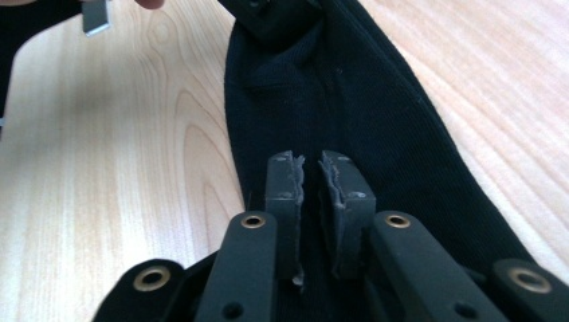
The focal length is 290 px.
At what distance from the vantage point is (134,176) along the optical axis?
15.2 centimetres

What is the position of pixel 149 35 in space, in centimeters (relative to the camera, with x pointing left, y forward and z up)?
(9.7, 21.0, 9.1)

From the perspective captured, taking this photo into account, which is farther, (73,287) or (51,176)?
(51,176)

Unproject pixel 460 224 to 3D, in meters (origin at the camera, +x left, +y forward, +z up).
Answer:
(-0.052, 0.084, -0.019)

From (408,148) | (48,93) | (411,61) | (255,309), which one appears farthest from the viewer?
(48,93)

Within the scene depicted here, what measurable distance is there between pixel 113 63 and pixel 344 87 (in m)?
0.177

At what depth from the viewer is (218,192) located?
0.137 m

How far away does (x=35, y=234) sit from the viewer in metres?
0.149

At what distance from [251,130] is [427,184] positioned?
0.069 m

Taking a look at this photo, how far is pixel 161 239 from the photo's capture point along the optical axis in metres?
0.132

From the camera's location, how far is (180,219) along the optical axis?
135mm

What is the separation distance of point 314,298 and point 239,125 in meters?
0.074

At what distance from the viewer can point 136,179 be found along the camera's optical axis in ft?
0.497

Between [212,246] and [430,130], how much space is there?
0.313ft

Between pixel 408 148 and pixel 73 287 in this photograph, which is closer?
pixel 408 148

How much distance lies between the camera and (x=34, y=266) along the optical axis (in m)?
0.140

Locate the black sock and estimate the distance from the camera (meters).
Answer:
[336, 101], 0.109 meters

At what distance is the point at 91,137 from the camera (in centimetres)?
17.3
